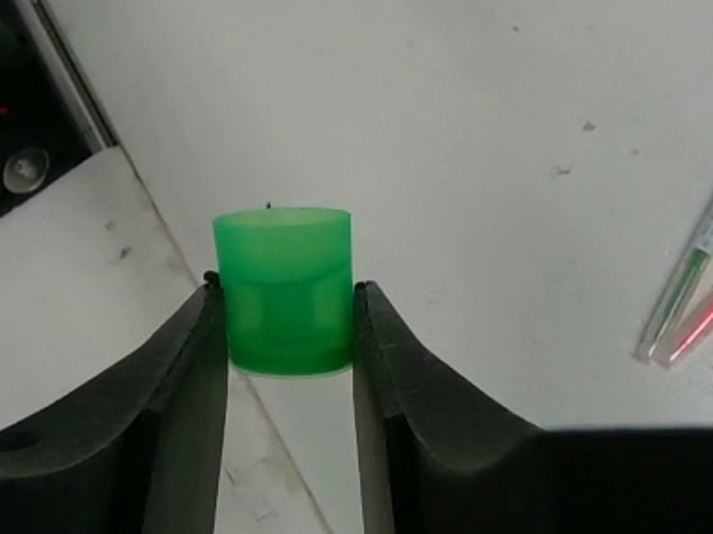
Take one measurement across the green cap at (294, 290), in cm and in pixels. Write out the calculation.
Actual size: about 2.4 cm
Edges: (225, 293), (352, 289)
Size in the image = sqrt((352 - 225)^2 + (293 - 289)^2) = 127 px
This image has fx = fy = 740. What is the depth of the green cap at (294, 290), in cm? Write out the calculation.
Distance from the camera = focal length * actual size / size in the image = 740 * 2.4 / 127 = 14.0 cm
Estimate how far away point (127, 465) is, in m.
0.068
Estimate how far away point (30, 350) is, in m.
0.392
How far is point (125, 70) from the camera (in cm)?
45.2
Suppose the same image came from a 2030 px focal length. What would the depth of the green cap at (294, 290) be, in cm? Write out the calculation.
Distance from the camera = focal length * actual size / size in the image = 2030 * 2.4 / 127 = 38.4 cm
